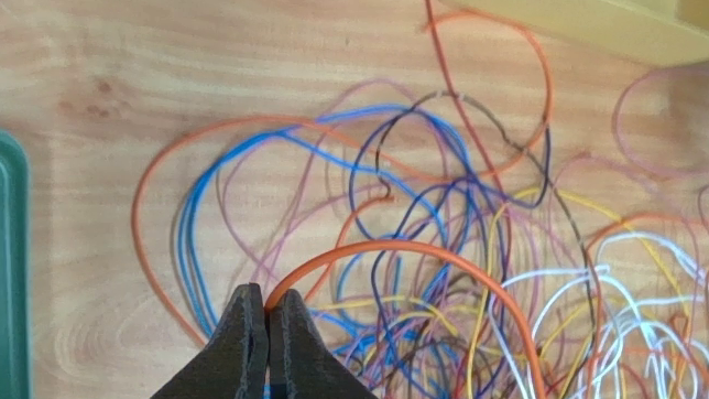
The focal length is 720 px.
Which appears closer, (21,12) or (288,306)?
(288,306)

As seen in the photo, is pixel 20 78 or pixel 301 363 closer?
pixel 301 363

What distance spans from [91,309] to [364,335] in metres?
0.136

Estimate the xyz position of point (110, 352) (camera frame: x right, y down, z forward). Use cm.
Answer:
(-10.9, 6.8, 30.6)

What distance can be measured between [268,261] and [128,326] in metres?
0.072

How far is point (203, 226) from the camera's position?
326 millimetres

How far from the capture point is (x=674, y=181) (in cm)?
46.8

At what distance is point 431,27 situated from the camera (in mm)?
385

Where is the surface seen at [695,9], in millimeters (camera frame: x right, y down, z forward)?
(202, -113, 454)

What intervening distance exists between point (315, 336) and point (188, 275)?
0.222m

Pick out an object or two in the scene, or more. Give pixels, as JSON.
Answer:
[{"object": "thick orange cable", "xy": [498, 289]}]

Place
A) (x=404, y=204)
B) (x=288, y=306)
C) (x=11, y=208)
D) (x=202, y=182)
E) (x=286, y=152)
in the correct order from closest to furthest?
(x=288, y=306), (x=11, y=208), (x=202, y=182), (x=286, y=152), (x=404, y=204)

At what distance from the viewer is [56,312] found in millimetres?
295

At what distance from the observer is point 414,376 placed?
1.225ft

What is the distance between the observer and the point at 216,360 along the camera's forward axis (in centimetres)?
9.9

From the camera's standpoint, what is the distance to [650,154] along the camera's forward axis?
18.05 inches

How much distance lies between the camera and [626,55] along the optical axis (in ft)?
1.445

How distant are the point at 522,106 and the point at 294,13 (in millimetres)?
143
